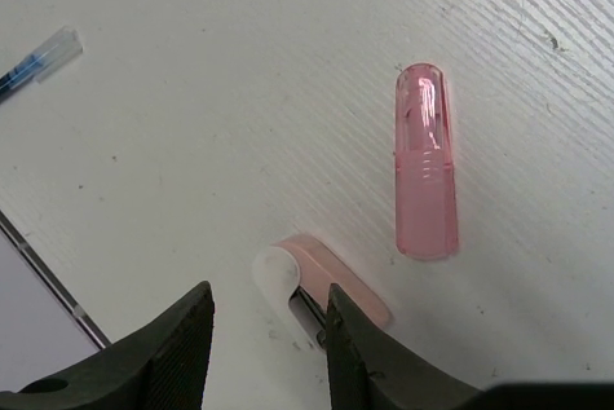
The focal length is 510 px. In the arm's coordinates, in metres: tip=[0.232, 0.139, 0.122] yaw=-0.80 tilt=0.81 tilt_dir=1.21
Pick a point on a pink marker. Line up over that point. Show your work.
Pink marker: pixel (425, 188)
Going straight down, the gripper lands at: (369, 237)
Error right in the picture ≈ 0.028 m
Error up in the picture ≈ 0.026 m
Picture right, in the arm's axes = (cos(yaw), sin(yaw)) = (cos(-0.80), sin(-0.80)) = (0.697, -0.717)
Picture up, in the arm's axes = (-sin(yaw), cos(yaw)) = (0.717, 0.697)
Move = error right × picture right + error up × picture up = 0.028 × (0.697, -0.717) + 0.026 × (0.717, 0.697) = (0.038, -0.002) m
Target = tip + move = (0.232, 0.139) + (0.038, -0.002) = (0.270, 0.137) m
Length of the move = √(0.038² + (-0.002)²) = 0.038 m
Lined up before the move (within 0.02 m)? 0.038 ≥ 0.02, so no
